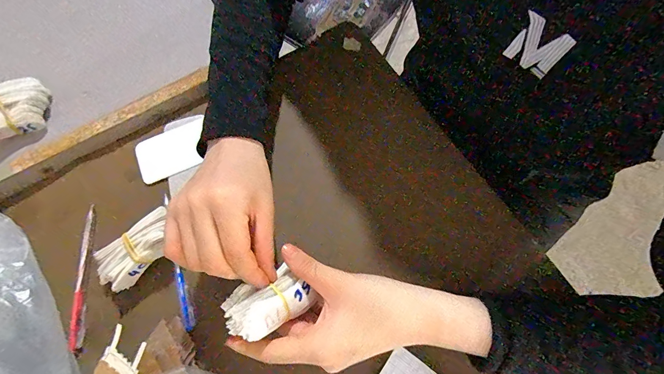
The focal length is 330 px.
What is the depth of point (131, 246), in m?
0.301
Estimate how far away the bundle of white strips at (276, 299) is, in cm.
25.9
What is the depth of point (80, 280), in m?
0.325
